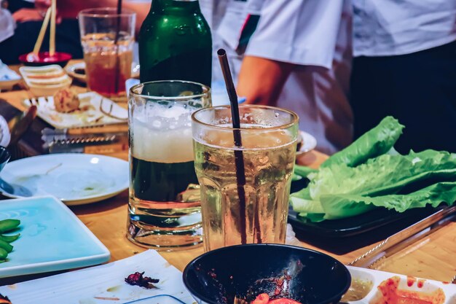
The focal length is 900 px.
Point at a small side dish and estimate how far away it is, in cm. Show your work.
Position in the image: (45, 79)
Endpoints: (22, 76), (71, 82)
Size in pixels = √((71 - 22)² + (82 - 76)²) = 49 px
Physical size ≈ 7.6 cm
Depth = focal length · physical size / size in pixels = 900 · 7.6 / 49 = 139.6 cm
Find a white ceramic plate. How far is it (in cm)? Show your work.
Position in the image: (80, 114)
Endpoints: (24, 103), (127, 112)
Size in pixels = √((127 - 24)² + (112 - 103)²) = 103 px
Physical size ≈ 14.6 cm
Depth = focal length · physical size / size in pixels = 900 · 14.6 / 103 = 127.6 cm
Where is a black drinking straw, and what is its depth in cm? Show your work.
Position in the image: (237, 143)
Endpoints: (223, 49), (246, 241)
Size in pixels = √((246 - 223)² + (241 - 49)²) = 193 px
Physical size ≈ 17.5 cm
Depth = focal length · physical size / size in pixels = 900 · 17.5 / 193 = 81.6 cm
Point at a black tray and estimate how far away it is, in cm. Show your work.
Position in the image: (352, 221)
Endpoints: (288, 221), (440, 208)
Size in pixels = √((440 - 288)² + (221 - 208)²) = 153 px
Physical size ≈ 15.5 cm
Depth = focal length · physical size / size in pixels = 900 · 15.5 / 153 = 91.2 cm
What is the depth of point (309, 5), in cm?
159.2
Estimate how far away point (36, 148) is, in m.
1.157
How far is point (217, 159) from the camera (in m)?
0.829
